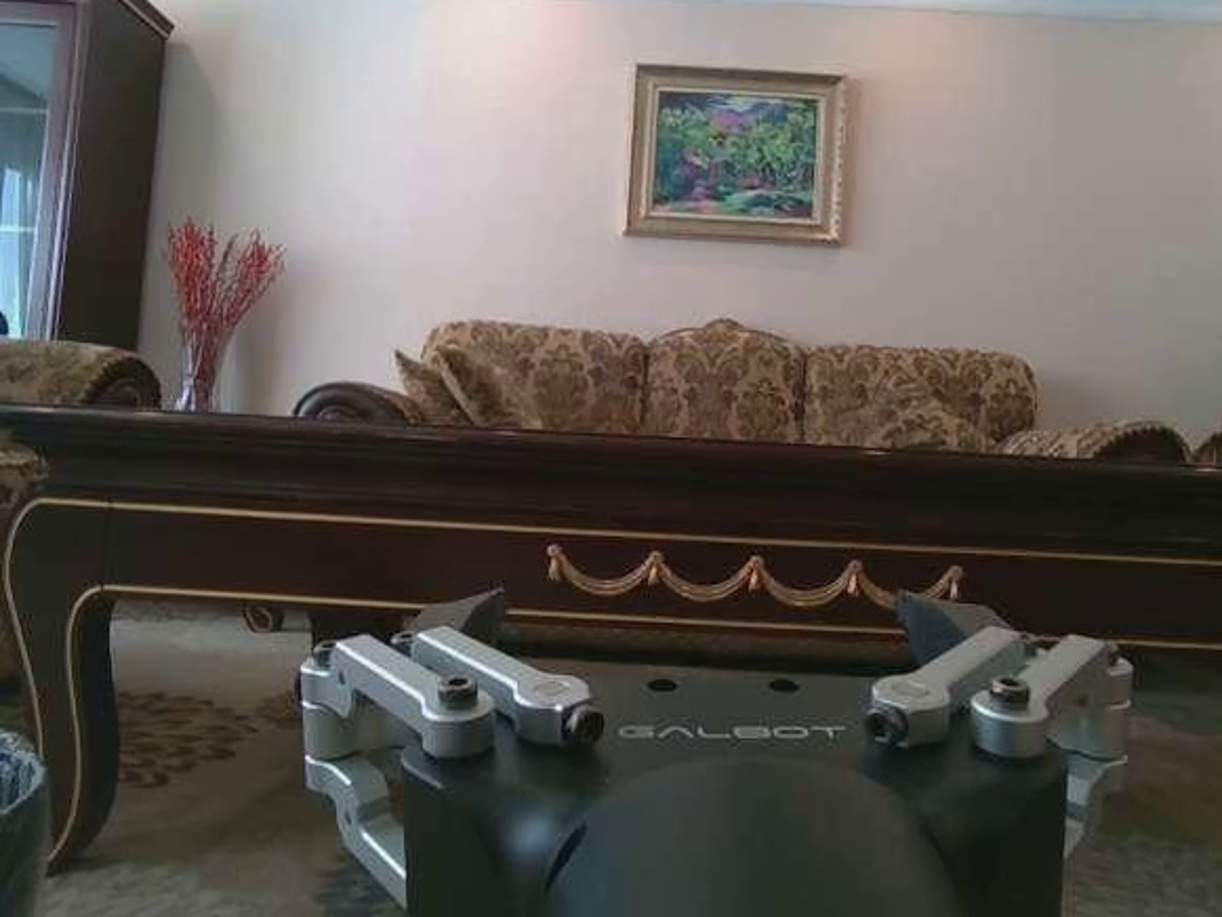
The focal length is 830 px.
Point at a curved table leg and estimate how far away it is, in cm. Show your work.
Position in the image: (57, 610)
Edge pixels: (54, 498), (70, 860)
Apparent size = √((70 - 54)² + (860 - 498)²) = 362 px
Real size ≈ 39.7 cm
Depth = focal length · real size / apparent size = 830 · 39.7 / 362 = 91.0 cm
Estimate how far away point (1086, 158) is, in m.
3.07
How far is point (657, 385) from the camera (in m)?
2.73
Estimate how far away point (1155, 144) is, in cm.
306.8
